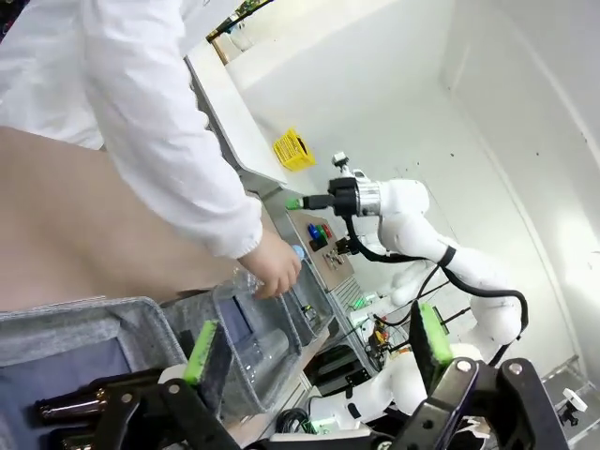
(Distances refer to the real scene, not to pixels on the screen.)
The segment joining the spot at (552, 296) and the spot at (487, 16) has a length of 3.12m.
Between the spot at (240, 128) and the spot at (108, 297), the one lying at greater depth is the spot at (240, 128).
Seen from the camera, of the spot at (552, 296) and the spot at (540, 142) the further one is the spot at (552, 296).
